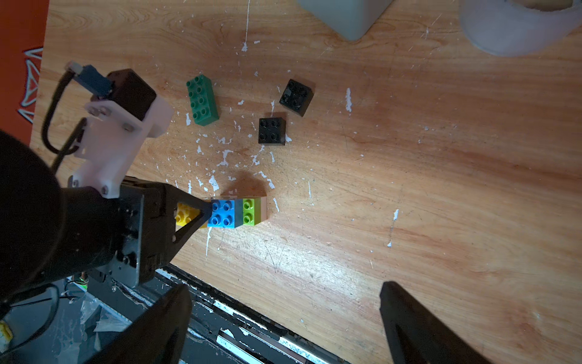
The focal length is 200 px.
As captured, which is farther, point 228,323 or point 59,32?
point 59,32

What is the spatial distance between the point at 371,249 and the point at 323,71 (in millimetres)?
217

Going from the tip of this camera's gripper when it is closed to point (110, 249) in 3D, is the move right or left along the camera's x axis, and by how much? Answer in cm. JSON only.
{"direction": "left", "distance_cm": 13.7}

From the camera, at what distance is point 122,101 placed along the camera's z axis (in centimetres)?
16.7

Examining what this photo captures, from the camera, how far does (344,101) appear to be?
0.844 ft

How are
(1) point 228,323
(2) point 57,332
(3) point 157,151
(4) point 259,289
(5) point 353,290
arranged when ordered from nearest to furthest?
(5) point 353,290, (4) point 259,289, (1) point 228,323, (3) point 157,151, (2) point 57,332

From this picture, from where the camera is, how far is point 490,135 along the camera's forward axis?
208 millimetres

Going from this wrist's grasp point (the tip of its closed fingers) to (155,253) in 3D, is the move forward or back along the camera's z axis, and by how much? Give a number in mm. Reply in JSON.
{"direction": "forward", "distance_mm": 74}

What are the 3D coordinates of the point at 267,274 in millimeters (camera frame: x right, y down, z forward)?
(-25, 128, 289)

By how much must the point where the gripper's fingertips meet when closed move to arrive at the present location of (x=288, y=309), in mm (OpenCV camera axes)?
(5, 118, 182)

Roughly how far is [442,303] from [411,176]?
0.430 feet

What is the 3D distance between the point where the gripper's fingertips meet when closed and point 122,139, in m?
0.164

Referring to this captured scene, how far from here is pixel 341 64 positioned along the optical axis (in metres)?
0.259

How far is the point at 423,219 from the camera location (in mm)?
227

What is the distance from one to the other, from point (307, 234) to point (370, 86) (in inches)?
7.50

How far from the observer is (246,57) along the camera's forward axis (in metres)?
0.305

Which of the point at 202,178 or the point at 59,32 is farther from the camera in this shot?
the point at 59,32

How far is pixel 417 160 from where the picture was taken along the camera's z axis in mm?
230

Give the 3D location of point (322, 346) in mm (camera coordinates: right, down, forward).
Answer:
(49, 202, 262)

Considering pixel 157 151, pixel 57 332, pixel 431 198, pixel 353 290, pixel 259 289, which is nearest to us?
pixel 431 198

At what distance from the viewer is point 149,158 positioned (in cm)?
36.9

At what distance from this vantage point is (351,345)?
0.251m

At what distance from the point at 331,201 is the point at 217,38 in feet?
0.961

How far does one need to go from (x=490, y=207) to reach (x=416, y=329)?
0.694ft

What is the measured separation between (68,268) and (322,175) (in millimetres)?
241

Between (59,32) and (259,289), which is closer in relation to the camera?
(259,289)

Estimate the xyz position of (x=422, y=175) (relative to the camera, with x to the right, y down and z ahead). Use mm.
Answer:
(154, -2, 228)
